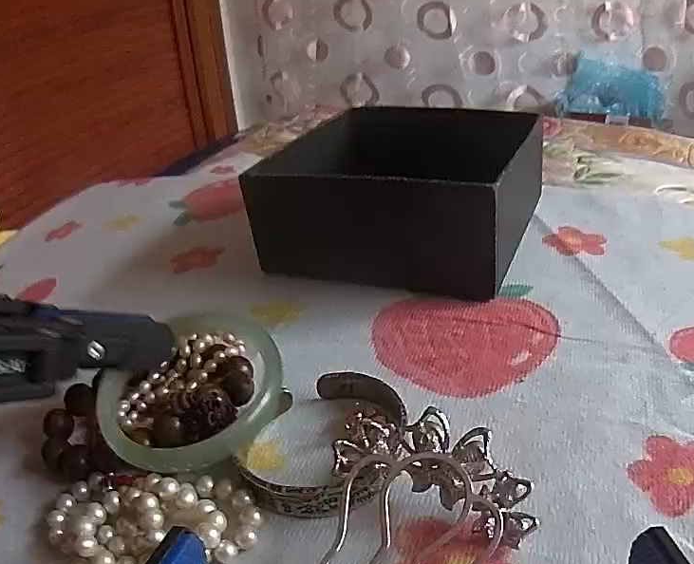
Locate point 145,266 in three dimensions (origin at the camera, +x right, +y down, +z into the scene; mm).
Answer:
(-125, -13, 350)

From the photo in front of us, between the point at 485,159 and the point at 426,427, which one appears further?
the point at 485,159

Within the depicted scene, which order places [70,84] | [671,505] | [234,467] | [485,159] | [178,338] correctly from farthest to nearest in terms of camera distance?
[70,84] → [485,159] → [178,338] → [234,467] → [671,505]

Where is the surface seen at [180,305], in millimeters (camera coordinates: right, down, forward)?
(-87, 10, 300)

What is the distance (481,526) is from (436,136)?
10.15 inches

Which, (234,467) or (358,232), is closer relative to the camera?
(234,467)

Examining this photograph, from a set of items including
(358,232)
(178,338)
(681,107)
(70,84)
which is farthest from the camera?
(681,107)

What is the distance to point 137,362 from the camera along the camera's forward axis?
20.5cm

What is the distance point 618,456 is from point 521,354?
63mm

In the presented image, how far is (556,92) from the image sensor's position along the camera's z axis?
197.4cm

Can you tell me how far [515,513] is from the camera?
0.151 m

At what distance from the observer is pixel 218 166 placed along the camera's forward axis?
1218 millimetres

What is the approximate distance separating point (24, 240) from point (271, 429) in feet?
1.165

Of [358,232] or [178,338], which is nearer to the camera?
[178,338]

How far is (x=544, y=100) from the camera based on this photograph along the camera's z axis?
2.001 metres

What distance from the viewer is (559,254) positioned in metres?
0.292

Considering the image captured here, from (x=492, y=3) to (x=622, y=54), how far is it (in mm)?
491

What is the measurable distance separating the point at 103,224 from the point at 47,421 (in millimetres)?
252

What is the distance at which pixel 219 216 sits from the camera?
15.67 inches

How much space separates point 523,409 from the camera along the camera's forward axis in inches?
7.83

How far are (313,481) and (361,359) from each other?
65mm

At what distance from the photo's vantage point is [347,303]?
10.87 inches

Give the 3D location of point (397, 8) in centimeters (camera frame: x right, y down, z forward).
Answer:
(15.8, -103.2, 201.8)
